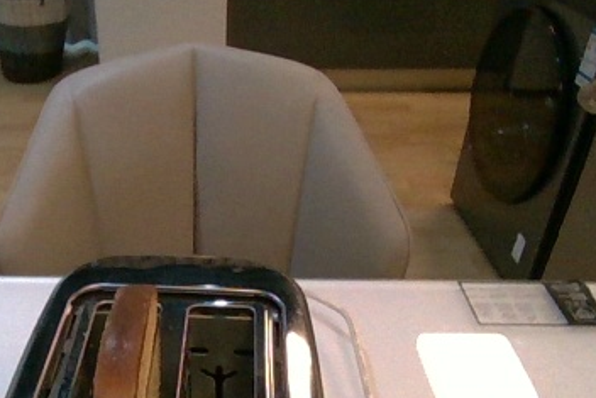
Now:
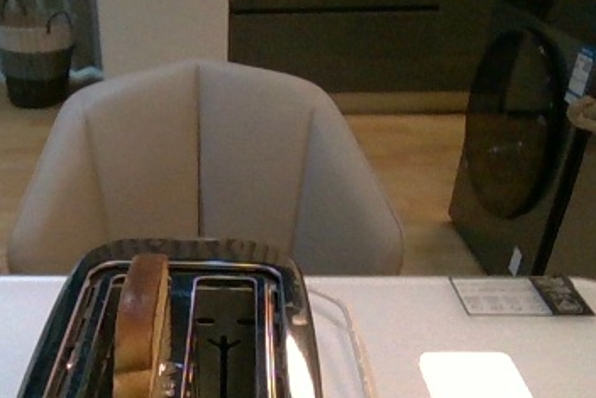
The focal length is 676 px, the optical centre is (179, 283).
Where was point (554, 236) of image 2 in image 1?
[560, 222]
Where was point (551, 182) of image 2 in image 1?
[558, 167]
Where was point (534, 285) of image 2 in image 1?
[548, 291]
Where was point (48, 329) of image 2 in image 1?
[22, 366]
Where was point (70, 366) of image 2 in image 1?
out of view
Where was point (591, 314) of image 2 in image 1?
out of view
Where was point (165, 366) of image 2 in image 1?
out of view
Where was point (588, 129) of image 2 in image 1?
out of view
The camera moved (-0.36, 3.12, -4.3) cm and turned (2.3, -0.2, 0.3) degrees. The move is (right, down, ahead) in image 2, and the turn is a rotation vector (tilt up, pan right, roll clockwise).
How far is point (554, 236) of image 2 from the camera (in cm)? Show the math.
Match in image 1: (560, 222)
Lens distortion: small
With the camera's turn undone = (560, 222) rotated by (-2.3, 0.2, -0.3) degrees = (562, 247)
Shift in y = 247 - 236 = 11 px
Pixels from centre = 247 - 283 = -36 px
Depth = (focal length · move down - pixels from centre · move ahead) / shift = (676 · 3.12 - (-36) · (-4.3)) / 11 = (2109.12 - 154.8) / 11 = 1954.32 / 11 = 177.7 cm
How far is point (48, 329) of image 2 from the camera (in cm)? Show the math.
Match in image 1: (22, 366)
Lens distortion: small
With the camera's turn undone = (22, 366) rotated by (-2.3, 0.2, -0.3) degrees = (24, 394)
Shift in y = 394 - 329 = 65 px
Pixels from centre = 394 - 283 = 111 px
Depth = (focal length · move down - pixels from centre · move ahead) / shift = (676 · 3.12 - 111 · (-4.3)) / 65 = (2109.12 - (-477.3)) / 65 = 2586.42 / 65 = 39.8 cm
